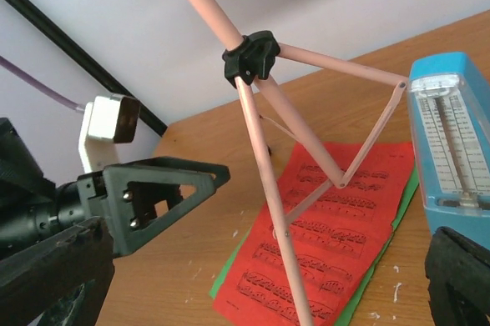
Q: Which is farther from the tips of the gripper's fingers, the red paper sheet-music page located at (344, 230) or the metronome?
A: red paper sheet-music page
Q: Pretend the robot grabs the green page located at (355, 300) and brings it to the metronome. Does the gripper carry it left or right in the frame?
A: right
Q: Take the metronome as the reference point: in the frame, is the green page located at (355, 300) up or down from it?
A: down
